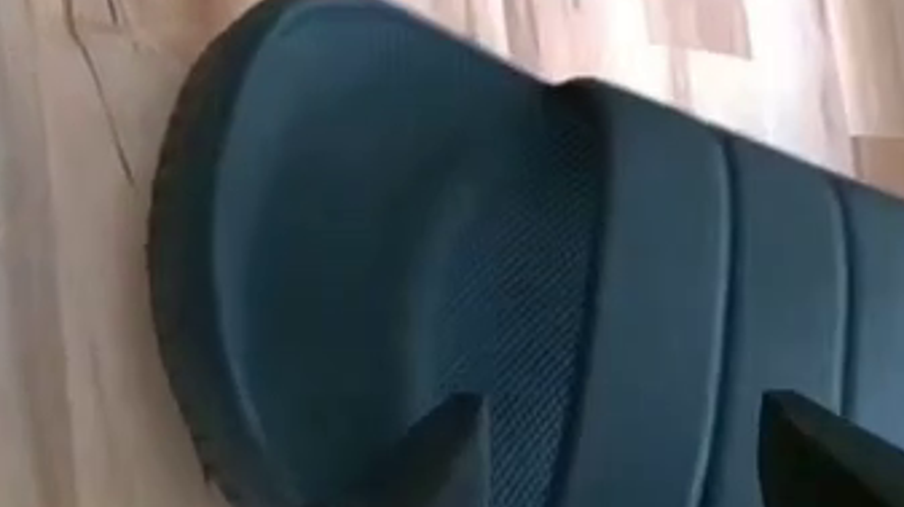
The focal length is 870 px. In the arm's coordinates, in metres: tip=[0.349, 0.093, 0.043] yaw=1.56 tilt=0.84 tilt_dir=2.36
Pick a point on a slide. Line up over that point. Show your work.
Slide: pixel (591, 425)
Going straight down, the gripper lands at: (560, 427)
Offset right in the image ≈ 0.004 m
Offset up in the image ≈ 0.000 m
Image right, in the arm's axes = (cos(yaw), sin(yaw)) = (cos(1.56), sin(1.56)) = (0.011, 1.000)
Image up, in the arm's axes = (-sin(yaw), cos(yaw)) = (-1.000, 0.011)
Move = offset right × image right + offset up × image up = 0.004 × (0.011, 1.000) + 0.000 × (-1.000, 0.011) = (0.000, 0.004) m
Goal = tip + move = (0.349, 0.093) + (0.000, 0.004) = (0.349, 0.097) m
Length of the move = √(0.000² + 0.004²) = 0.004 m
Lined up already (within 0.02 m)? 0.004 < 0.02, so yes
